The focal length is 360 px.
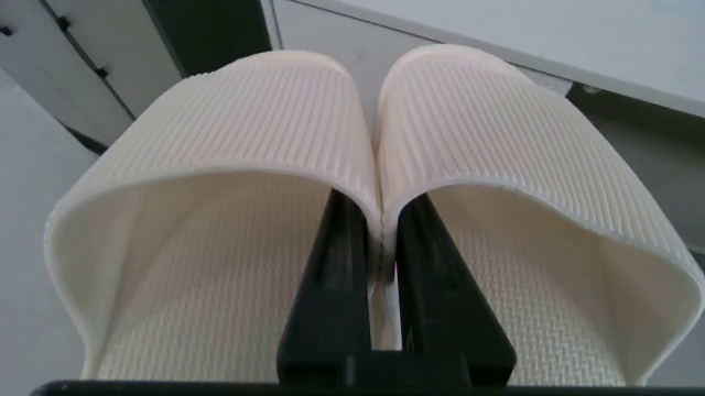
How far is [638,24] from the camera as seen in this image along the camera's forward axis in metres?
0.347

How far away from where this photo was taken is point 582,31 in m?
0.347

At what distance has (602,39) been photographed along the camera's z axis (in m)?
0.339

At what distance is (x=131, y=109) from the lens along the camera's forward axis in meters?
0.533

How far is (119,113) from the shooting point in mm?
565

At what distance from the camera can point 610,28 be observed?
34.7 cm

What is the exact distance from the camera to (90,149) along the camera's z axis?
0.768 m

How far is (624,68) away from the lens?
0.318 m

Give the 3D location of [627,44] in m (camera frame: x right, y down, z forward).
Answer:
(0.257, -0.142, 0.333)

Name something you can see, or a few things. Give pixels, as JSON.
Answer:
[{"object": "cream slippers", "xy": [242, 121]}]
